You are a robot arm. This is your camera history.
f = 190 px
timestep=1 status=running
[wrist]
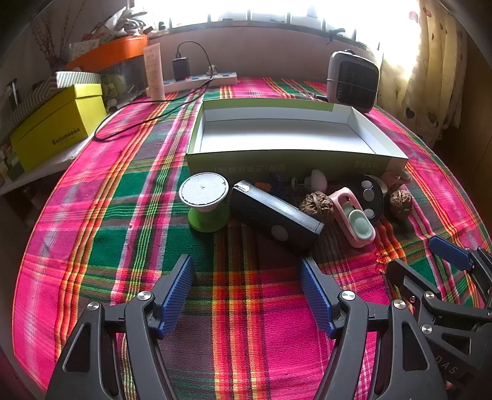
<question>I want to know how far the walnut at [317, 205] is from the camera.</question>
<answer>12.6 cm</answer>
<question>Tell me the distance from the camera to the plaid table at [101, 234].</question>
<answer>13.4 cm</answer>
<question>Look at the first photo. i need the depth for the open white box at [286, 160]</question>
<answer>15.1 cm</answer>
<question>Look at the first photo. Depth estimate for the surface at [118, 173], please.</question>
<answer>18.8 cm</answer>
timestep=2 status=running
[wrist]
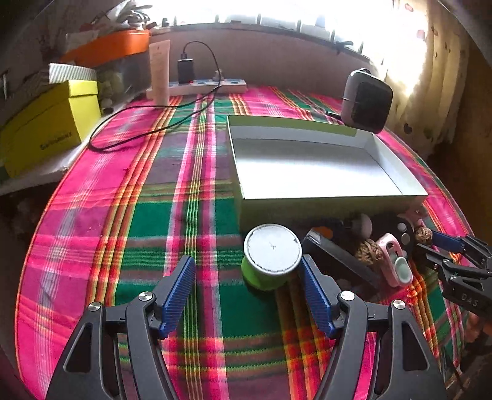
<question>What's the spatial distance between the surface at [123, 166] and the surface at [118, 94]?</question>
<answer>38.2 cm</answer>
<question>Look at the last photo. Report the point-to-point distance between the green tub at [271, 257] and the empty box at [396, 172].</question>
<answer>24.7 cm</answer>
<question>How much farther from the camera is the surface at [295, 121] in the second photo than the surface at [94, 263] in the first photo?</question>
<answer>11.4 cm</answer>
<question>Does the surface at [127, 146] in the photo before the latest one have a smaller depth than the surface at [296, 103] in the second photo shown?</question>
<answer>yes</answer>
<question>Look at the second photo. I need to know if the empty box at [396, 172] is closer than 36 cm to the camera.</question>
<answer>yes</answer>
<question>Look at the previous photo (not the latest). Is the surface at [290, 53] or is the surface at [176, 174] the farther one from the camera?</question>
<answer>the surface at [290, 53]</answer>
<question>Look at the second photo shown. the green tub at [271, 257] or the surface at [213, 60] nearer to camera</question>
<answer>the green tub at [271, 257]</answer>
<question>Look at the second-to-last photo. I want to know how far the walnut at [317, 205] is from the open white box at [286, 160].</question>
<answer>4.8 cm</answer>
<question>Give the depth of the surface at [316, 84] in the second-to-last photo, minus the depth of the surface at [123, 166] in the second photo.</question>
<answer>30.9 cm</answer>
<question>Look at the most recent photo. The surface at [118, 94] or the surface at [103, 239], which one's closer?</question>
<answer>the surface at [103, 239]</answer>
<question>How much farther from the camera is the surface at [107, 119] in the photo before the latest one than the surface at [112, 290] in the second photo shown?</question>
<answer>22.0 cm</answer>
